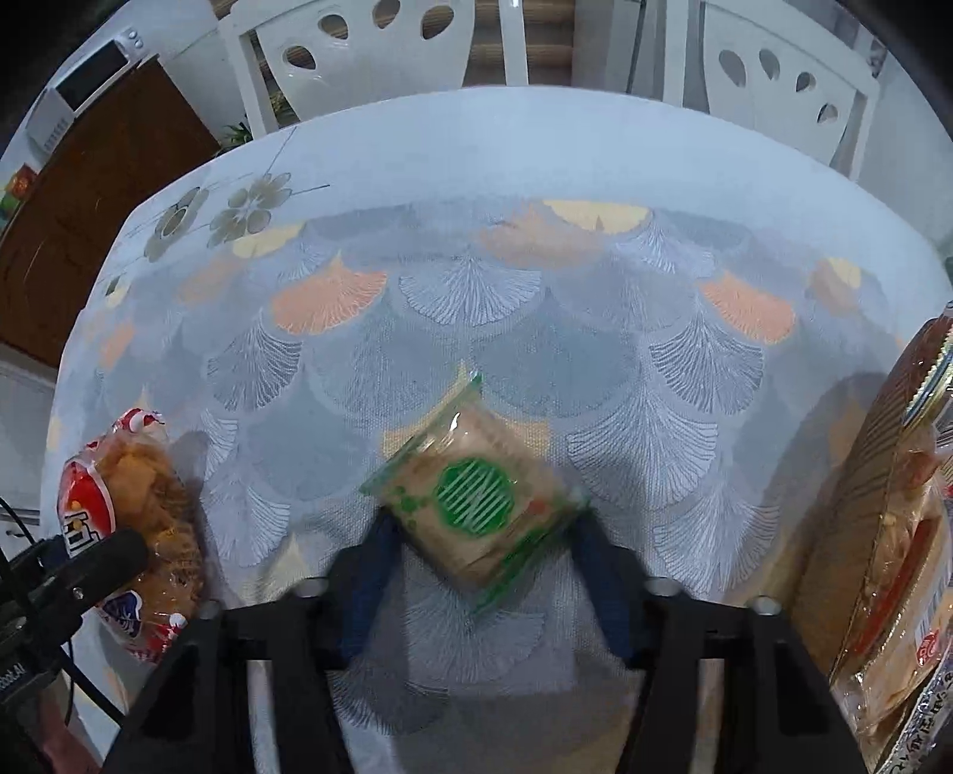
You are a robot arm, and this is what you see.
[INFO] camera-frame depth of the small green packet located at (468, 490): 4.2 in
